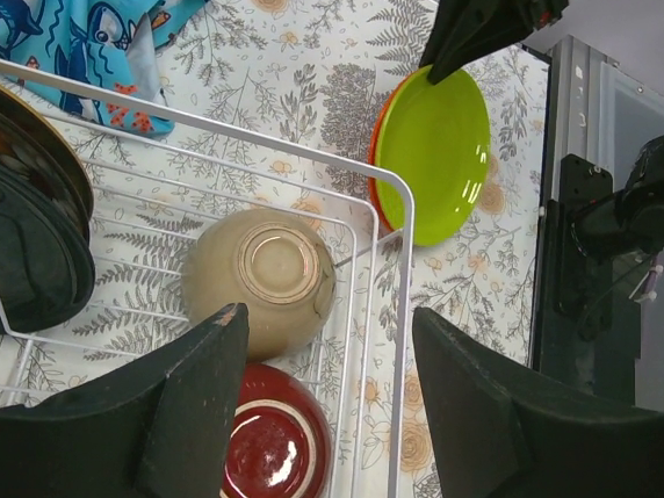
- What is the depth of the lime plate at 433,137 relative to the red bowl at 279,454, as seen from the camera: closer or farther?
= farther
- Is the beige bowl at 261,259 to the left or right of the gripper in the image?
= left
- Imagine someone sliding the lime plate at 433,137 over to the red bowl at 279,454. Right or left, in the image?
= left
